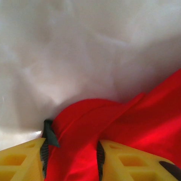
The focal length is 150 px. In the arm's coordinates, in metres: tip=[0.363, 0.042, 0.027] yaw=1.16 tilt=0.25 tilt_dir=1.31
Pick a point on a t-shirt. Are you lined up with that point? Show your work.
T-shirt: at (77, 150)
Going straight down, the gripper lands at: (72, 145)
Offset right in the picture ~ 0.000 m
Offset up in the picture ~ 0.005 m, ignoring height (the point only appears below the landing spot because of the viewpoint)
Picture right, in the arm's axes = (cos(yaw), sin(yaw)) = (cos(1.16), sin(1.16)) = (0.399, 0.917)
Picture up, in the arm's axes = (-sin(yaw), cos(yaw)) = (-0.917, 0.399)
Move = offset right * picture right + offset up * picture up = 0.000 * (0.399, 0.917) + 0.005 * (-0.917, 0.399) = (-0.005, 0.002) m
Goal = tip + move = (0.363, 0.042) + (-0.005, 0.002) = (0.358, 0.044) m
Length of the move = sqrt((-0.005)**2 + 0.002**2) = 0.005 m
Lined up (within 0.02 m)? 0.005 < 0.02, so yes
